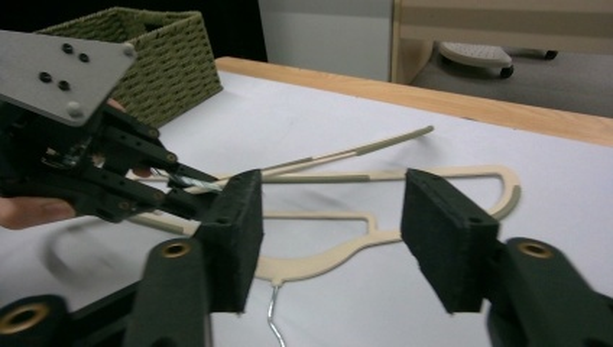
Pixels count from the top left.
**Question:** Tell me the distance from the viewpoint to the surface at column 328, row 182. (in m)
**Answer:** Somewhere near 0.325 meters.

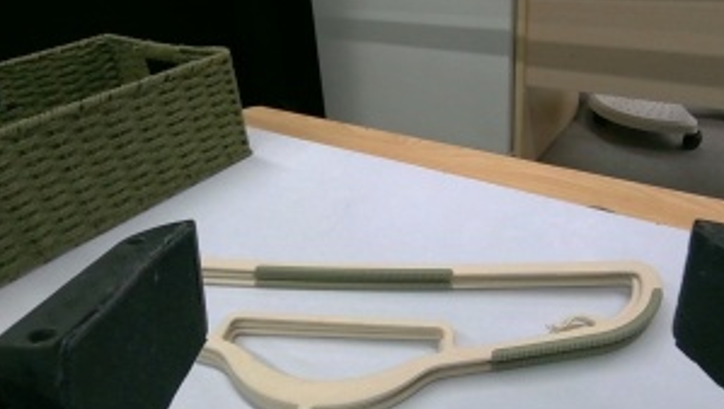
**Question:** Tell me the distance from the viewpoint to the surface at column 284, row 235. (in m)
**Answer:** Somewhere near 0.461 meters.

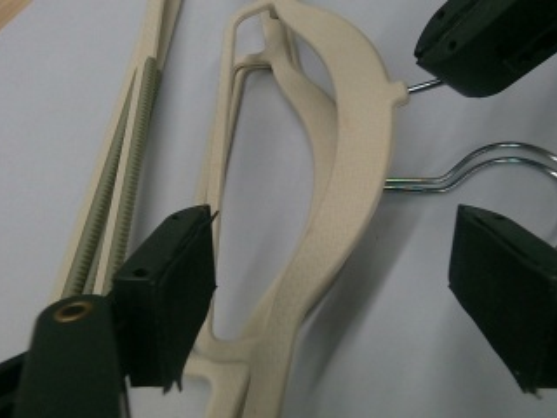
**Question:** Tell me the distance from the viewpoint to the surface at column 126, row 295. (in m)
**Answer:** Somewhere near 0.068 meters.

